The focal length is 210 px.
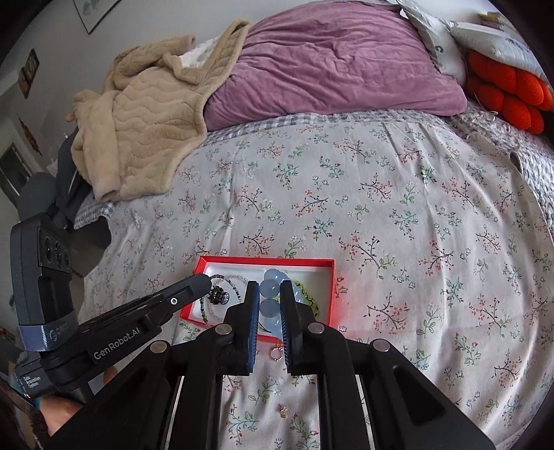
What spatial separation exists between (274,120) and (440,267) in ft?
1.618

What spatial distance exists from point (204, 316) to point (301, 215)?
21.3 centimetres

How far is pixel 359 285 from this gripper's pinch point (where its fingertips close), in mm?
168

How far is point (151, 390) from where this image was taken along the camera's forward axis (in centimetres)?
4.4

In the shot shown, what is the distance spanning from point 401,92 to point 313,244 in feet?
1.594

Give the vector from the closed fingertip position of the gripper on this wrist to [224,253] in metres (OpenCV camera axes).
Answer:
(-0.078, -0.003, 0.216)

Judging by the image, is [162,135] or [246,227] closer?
[246,227]

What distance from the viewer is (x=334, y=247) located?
0.290 meters

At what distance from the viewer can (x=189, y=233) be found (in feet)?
1.302

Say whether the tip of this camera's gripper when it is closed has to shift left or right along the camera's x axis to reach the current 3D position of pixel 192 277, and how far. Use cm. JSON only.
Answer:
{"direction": "left", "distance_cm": 6.3}

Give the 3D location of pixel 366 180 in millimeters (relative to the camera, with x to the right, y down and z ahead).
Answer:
(163, -90, 327)

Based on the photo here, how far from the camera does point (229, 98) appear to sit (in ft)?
1.757

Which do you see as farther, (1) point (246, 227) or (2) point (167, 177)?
(2) point (167, 177)

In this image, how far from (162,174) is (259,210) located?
1.025 ft

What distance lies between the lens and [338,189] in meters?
0.341

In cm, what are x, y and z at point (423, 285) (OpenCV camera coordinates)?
(19.5, 6.6, 21.4)

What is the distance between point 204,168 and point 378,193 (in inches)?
14.99

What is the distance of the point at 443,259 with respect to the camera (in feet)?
0.713

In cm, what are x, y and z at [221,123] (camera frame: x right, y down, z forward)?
(-15.4, -34.7, 59.2)

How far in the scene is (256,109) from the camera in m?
0.535

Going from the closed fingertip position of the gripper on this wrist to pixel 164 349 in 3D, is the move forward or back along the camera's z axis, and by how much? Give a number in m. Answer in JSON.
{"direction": "back", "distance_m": 0.066}

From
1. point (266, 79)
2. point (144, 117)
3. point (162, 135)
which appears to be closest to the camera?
point (266, 79)

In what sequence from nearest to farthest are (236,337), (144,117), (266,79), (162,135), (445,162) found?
(236,337) → (445,162) → (266,79) → (162,135) → (144,117)

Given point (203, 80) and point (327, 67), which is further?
point (203, 80)

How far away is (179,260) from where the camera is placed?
36.7cm

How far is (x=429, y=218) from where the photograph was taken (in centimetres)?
25.5

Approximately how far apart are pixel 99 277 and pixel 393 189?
752mm
